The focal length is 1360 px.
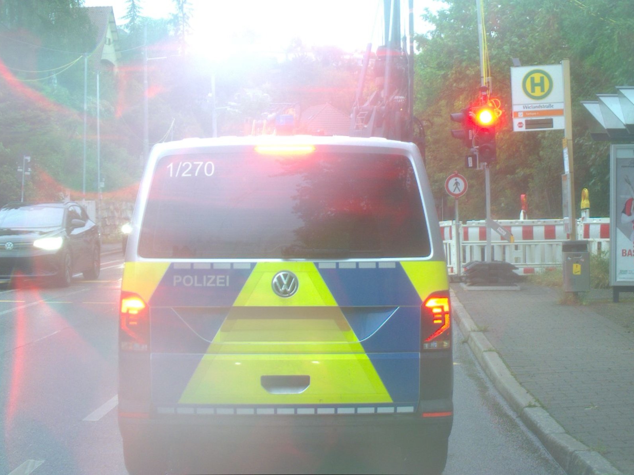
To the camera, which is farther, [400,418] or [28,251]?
[28,251]

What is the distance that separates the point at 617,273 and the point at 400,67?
35.5 meters

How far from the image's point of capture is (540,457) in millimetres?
8549

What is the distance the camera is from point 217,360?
6.99 metres

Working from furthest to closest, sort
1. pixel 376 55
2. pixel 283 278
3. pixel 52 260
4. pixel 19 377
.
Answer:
1. pixel 376 55
2. pixel 52 260
3. pixel 19 377
4. pixel 283 278

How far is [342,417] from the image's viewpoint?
22.9 feet

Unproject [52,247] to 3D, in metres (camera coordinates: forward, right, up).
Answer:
(25.00, -4.88, -0.18)

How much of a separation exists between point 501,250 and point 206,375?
16081 millimetres

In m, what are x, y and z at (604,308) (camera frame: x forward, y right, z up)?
(18.35, 3.86, -0.95)

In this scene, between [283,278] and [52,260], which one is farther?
[52,260]

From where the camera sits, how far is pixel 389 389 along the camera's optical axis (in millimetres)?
7017

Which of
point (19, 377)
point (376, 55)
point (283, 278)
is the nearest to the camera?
point (283, 278)

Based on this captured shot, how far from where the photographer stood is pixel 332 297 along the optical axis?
6989 mm

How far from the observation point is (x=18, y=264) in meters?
24.9

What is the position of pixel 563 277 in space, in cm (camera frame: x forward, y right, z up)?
(2318, 419, -68)

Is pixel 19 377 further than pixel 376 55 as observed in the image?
No

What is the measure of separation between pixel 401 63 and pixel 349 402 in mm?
50636

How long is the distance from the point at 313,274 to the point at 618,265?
1640 centimetres

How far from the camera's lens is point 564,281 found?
75.2ft

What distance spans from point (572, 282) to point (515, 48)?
35.9 ft

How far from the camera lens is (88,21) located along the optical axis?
205 ft

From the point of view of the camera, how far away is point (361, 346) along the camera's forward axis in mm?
7001

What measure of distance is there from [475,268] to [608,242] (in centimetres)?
248
